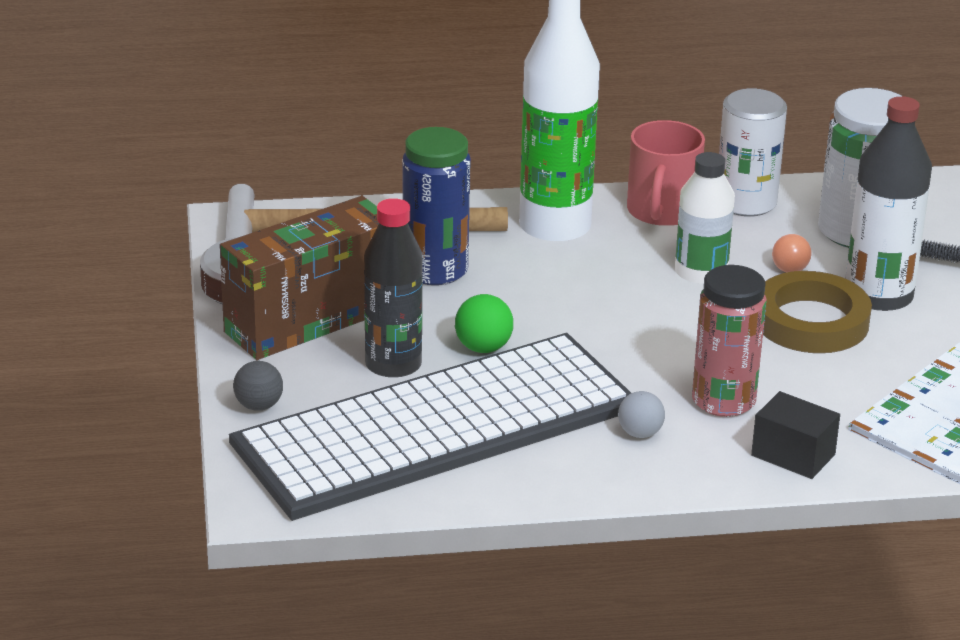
The jar at (x=439, y=200) sits two hundred thirty-one centimetres from the camera.
The bottle at (x=890, y=210) lies at a distance from the ball at (x=484, y=323) of about forty-one centimetres.
The camera depth at the bottle at (x=890, y=210) is two hundred twenty-nine centimetres.
Relative to point (x=458, y=452), point (x=151, y=258) is further back by one hundred fifty-eight centimetres.
The straight-line distance between the jar at (x=439, y=200) and point (x=458, y=452) is thirty-one centimetres.
